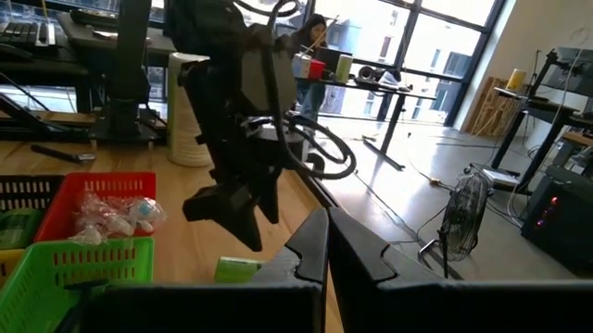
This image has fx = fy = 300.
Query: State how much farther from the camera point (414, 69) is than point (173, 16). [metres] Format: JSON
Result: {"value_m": 4.01}
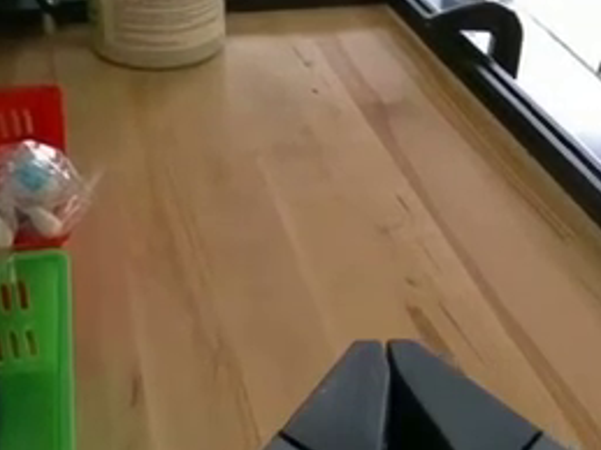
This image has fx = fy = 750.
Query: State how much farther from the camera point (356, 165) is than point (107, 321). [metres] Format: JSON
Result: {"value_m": 0.12}
